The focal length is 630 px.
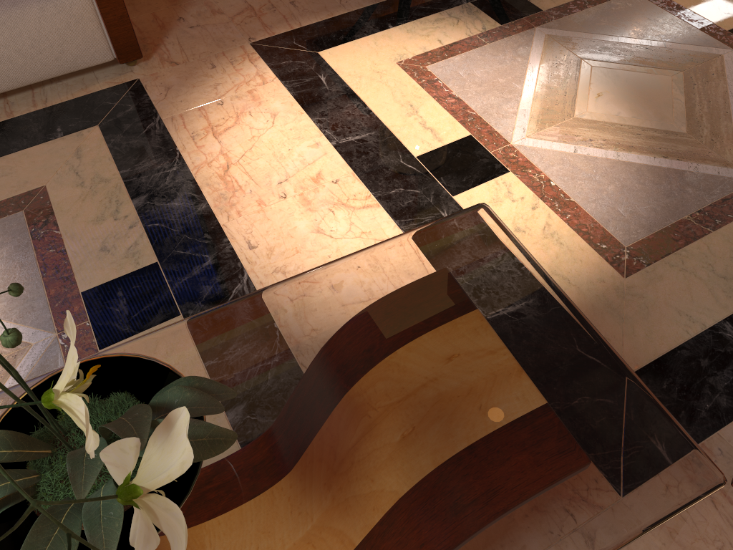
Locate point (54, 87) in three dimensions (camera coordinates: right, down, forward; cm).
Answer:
(-130, -68, 265)

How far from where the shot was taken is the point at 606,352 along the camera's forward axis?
118 centimetres

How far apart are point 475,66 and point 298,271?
4.17 ft

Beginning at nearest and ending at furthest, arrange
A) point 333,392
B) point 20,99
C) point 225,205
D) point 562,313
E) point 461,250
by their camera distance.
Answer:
point 333,392, point 562,313, point 461,250, point 225,205, point 20,99

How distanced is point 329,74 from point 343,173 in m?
0.62

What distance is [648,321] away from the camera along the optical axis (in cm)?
180

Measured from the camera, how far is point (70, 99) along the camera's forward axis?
2593 millimetres

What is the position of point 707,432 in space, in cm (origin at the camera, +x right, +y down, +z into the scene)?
(85, 46, 158)

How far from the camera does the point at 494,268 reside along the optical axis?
1321 mm

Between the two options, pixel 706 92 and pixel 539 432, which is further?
pixel 706 92

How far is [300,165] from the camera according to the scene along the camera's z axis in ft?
7.49

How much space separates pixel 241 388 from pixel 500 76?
189 centimetres

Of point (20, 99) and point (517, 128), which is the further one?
point (20, 99)

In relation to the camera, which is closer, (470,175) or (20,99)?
(470,175)

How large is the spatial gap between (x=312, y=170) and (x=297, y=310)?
1080 millimetres

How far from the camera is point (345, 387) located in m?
1.15

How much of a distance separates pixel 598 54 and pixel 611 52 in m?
0.06

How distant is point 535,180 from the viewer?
2194 millimetres

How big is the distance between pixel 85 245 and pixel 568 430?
5.35 ft

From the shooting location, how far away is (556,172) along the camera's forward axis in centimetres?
221

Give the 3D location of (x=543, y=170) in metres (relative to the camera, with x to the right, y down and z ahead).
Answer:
(0.62, -0.28, 2.22)

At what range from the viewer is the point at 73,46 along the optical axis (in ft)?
8.30

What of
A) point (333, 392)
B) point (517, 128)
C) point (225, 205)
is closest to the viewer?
point (333, 392)
